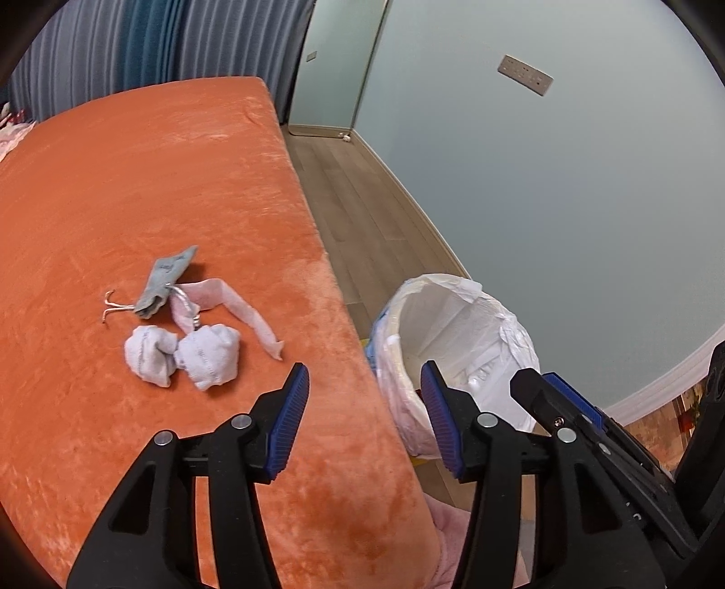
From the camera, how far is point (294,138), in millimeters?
1642
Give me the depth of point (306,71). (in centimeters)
139.0
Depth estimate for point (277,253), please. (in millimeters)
363
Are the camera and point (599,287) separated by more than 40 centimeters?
yes
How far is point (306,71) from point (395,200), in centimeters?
111.7
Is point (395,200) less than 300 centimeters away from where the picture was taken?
yes
